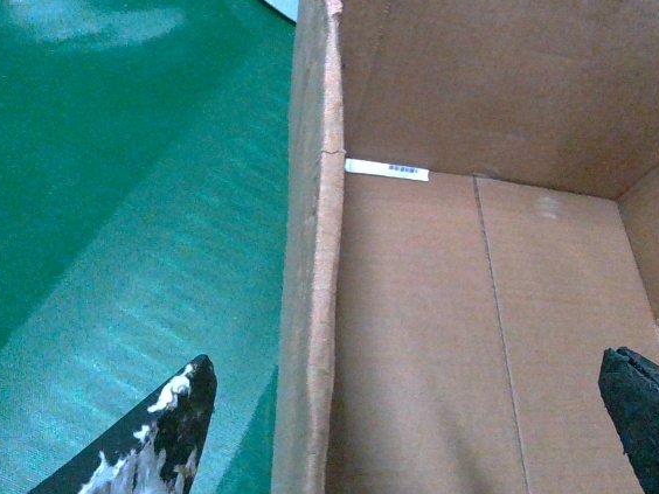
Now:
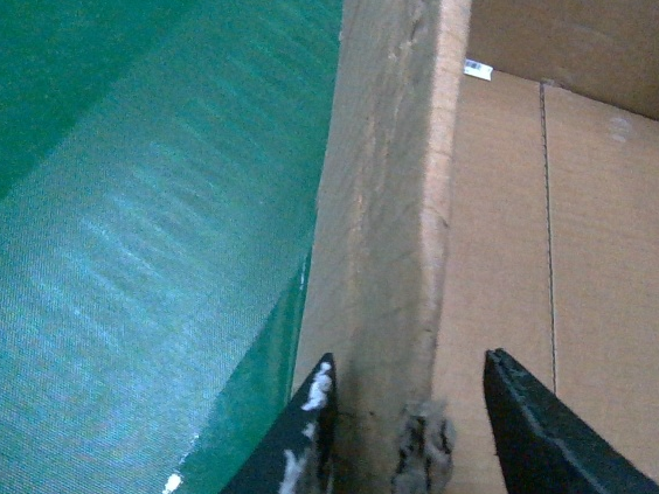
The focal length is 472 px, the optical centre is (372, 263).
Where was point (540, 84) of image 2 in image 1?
[473, 178]
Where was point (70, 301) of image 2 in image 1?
[66, 434]
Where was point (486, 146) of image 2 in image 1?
[431, 240]
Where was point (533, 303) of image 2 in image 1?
[491, 377]
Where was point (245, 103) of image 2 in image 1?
[214, 230]
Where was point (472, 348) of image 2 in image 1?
[439, 428]
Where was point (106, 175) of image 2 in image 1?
[94, 312]
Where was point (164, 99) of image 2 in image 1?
[142, 237]
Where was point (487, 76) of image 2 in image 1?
[425, 177]
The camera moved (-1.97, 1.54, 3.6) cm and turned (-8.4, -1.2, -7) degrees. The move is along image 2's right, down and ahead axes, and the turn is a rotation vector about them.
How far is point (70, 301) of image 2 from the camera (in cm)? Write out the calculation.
In image 1: (66, 434)
Lens distortion: small
Without the rotation = (66, 434) rotated by (8.4, 1.2, 7) degrees = (77, 322)
Disparity in y = 322 - 301 = 21 px
Pixels from centre = 322 - 263 = 59 px
Depth = (focal length × move down - pixels from centre × move ahead) / disparity = (472 × 1.54 - 59 × 3.6) / 21 = (726.88 - 212.4) / 21 = 514.48 / 21 = 24.5 cm
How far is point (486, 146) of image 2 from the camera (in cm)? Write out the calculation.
In image 1: (431, 240)
Lens distortion: small
Without the rotation = (431, 240) rotated by (8.4, 1.2, 7) degrees = (449, 178)
Disparity in x = 449 - 486 = -37 px
Pixels from centre = 449 - 372 = 77 px
Depth = (focal length × move right - pixels from centre × move ahead) / disparity = (472 × (-1.97) - 77 × 3.6) / (-37) = (-929.84 - 277.2) / (-37) = -1207.04 / (-37) = 32.6 cm
